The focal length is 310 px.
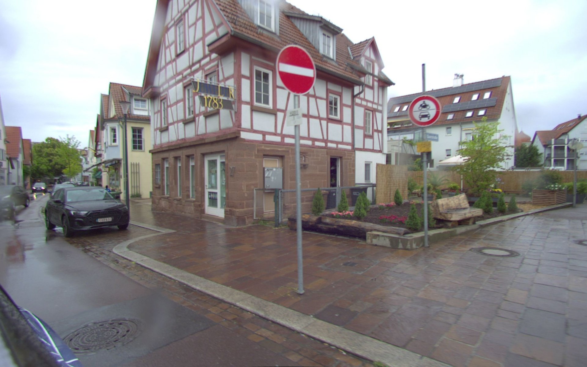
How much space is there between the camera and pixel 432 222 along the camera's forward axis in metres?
7.18

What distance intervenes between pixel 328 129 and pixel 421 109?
666 centimetres

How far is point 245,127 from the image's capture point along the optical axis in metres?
9.56

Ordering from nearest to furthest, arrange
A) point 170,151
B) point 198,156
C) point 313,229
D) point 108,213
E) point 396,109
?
point 396,109, point 313,229, point 108,213, point 198,156, point 170,151

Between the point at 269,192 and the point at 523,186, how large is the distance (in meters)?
22.9

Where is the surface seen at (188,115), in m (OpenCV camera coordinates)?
(-3.99, -2.58, 12.13)

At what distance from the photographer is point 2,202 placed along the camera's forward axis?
18.2m

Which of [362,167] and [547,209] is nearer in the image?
[547,209]

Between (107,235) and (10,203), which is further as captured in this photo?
(10,203)

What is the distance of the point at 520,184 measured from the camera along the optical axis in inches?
967

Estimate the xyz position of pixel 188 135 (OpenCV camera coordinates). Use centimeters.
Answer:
(-396, -181, 1205)

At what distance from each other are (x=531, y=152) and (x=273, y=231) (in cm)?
7459

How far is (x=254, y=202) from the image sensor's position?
31.7 ft

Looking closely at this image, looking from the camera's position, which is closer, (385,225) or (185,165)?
(385,225)

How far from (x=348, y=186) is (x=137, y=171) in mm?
19777

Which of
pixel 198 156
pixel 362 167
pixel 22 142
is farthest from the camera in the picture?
pixel 22 142

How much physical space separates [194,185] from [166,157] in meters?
3.43

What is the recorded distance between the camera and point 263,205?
10.2 metres

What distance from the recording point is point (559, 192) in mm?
13586

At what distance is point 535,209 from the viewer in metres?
13.0

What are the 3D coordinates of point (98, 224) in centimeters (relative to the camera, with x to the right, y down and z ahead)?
(-579, 125, 928)

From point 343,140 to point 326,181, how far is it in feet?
6.97

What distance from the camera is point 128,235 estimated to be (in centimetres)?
899
